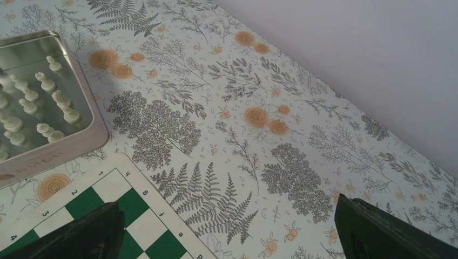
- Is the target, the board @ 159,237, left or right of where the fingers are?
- Left.
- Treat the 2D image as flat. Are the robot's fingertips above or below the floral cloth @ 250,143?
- Below.
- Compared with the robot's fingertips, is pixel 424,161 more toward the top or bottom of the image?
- Top.
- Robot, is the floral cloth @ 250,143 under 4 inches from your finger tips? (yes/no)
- No.
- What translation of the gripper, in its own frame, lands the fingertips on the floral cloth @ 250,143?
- 0.9 inches to the right / 4.1 inches down / 10.1 inches forward.
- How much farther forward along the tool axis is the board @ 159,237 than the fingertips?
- 5.3 inches.
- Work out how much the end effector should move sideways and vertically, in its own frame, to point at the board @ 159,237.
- 3.8 inches to the left / 7.0 inches down.
